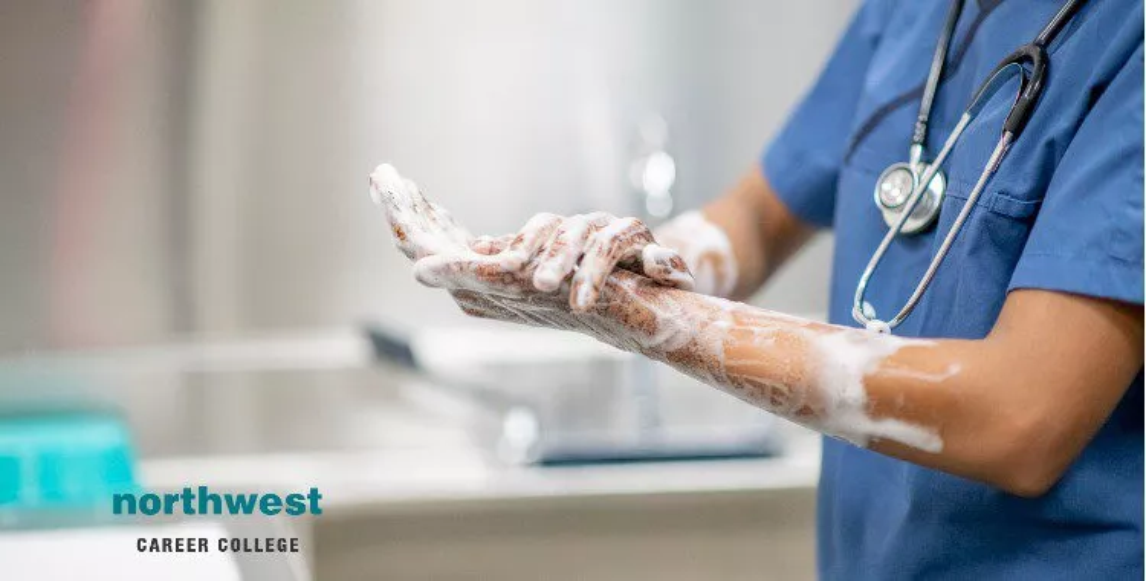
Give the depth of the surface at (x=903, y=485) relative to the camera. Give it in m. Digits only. 1.180
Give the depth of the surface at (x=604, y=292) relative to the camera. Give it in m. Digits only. 1.080
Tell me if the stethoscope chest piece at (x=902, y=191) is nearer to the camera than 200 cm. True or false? True
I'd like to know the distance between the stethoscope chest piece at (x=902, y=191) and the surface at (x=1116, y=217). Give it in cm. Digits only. 17.8
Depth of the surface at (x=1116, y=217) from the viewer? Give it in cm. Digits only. 102.4
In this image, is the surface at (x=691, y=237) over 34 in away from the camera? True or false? True
